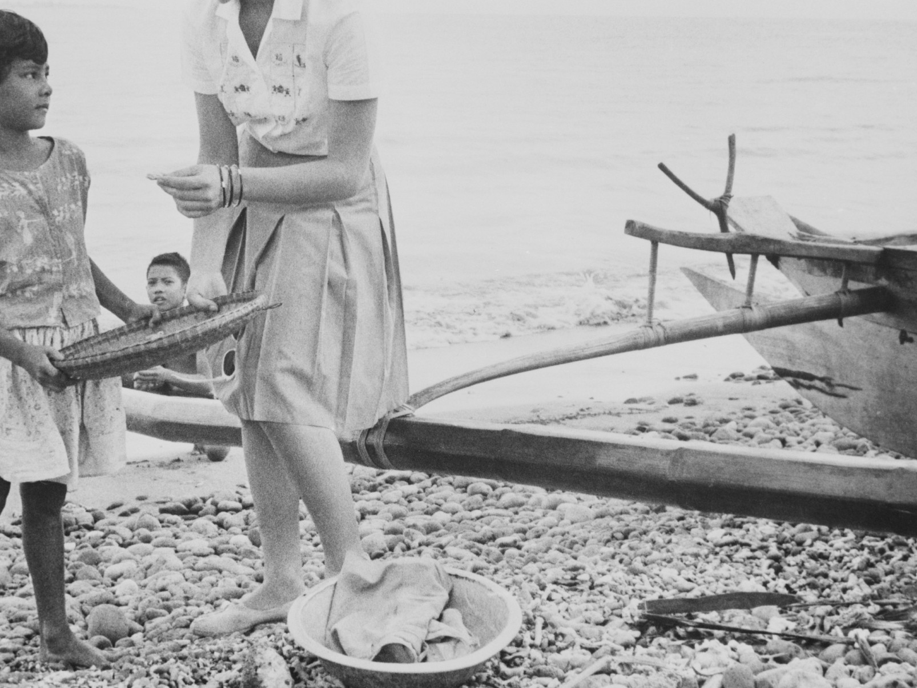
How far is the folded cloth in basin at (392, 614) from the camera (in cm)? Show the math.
Edges: (326, 640), (477, 640)
Real size ≈ 30.5 cm
Size in the image = 477 - 326 = 151 px
Focal length ≈ 1240 px
Depth = focal length · real size / size in the image = 1240 · 30.5 / 151 = 250.5 cm
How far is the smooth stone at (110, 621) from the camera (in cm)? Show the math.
Edges: (87, 622), (129, 622)
Real size ≈ 9.9 cm
Size in the image = 129 - 87 = 42 px
Depth = focal length · real size / size in the image = 1240 · 9.9 / 42 = 292.3 cm
